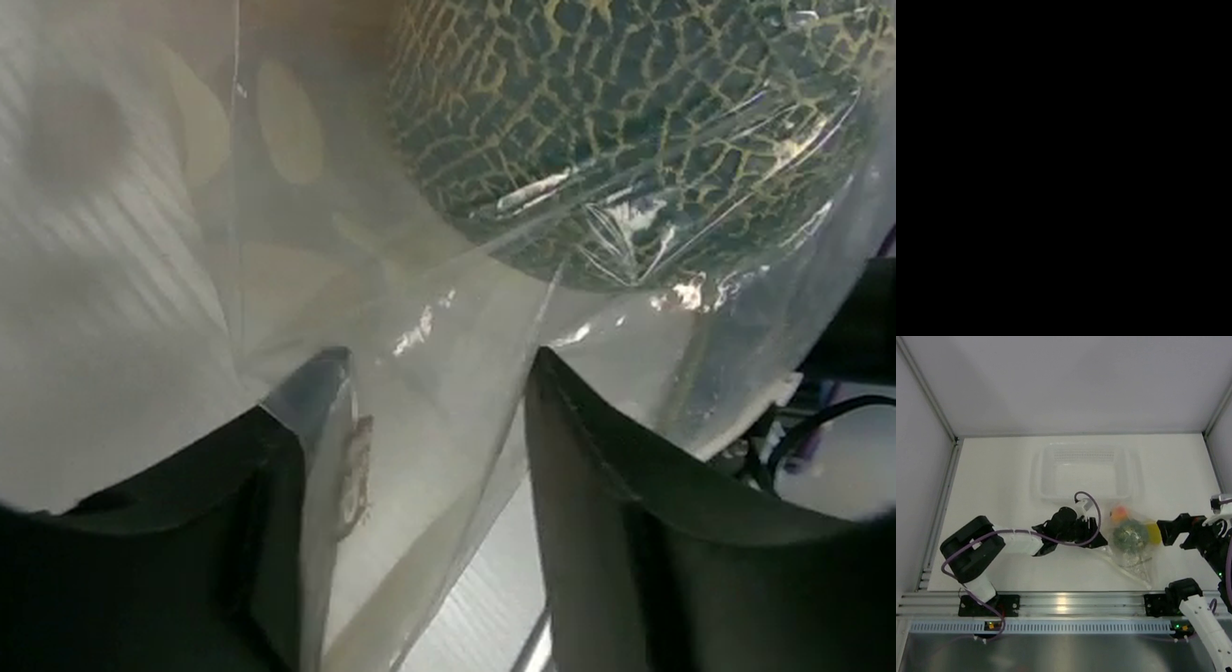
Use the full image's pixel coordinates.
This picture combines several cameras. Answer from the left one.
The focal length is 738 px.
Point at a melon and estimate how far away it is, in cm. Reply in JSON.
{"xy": [646, 29], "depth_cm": 13.0}
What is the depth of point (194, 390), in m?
0.169
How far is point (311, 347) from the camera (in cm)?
18.4
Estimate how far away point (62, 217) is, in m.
0.148
